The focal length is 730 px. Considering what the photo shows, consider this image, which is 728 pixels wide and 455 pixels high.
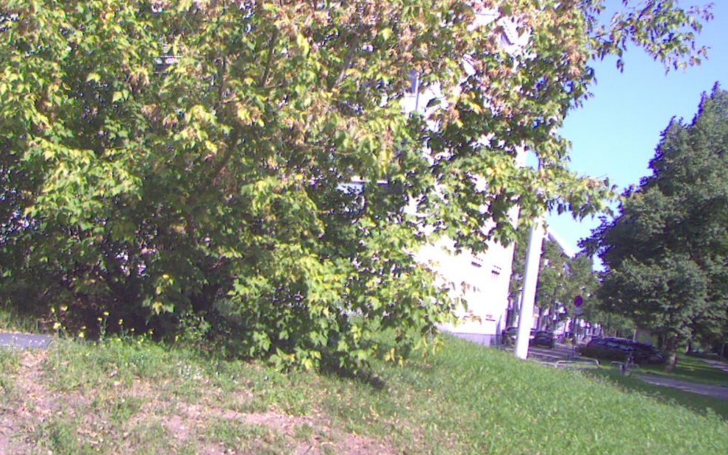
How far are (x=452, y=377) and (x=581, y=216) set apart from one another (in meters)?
2.20

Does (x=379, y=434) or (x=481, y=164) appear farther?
(x=481, y=164)

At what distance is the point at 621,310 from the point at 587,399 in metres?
28.6

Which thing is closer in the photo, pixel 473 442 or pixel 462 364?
pixel 473 442

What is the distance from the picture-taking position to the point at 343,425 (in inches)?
203

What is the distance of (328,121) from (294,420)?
80.7 inches

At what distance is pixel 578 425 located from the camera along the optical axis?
704 cm

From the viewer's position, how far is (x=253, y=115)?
179 inches

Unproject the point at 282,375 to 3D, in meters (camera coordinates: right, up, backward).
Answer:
(-0.68, -1.18, -5.91)

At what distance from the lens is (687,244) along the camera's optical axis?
35.9 metres

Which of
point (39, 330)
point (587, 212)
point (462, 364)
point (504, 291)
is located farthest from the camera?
point (504, 291)

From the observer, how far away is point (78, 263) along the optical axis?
582 centimetres

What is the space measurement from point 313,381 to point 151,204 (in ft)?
6.56

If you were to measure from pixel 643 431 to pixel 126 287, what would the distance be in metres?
5.36

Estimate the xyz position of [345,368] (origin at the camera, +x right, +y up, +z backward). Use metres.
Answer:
(-0.18, -1.25, -6.66)

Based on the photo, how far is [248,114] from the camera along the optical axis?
14.8ft

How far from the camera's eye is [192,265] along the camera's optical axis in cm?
701

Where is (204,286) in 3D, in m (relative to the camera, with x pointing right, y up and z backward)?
(-1.64, -0.57, -7.26)

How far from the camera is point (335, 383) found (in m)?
6.07

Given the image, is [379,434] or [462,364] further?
[462,364]

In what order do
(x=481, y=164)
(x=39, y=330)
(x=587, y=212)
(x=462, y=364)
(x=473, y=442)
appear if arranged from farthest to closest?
(x=462, y=364), (x=481, y=164), (x=587, y=212), (x=39, y=330), (x=473, y=442)

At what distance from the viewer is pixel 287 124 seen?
5.66m

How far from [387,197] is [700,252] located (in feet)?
114
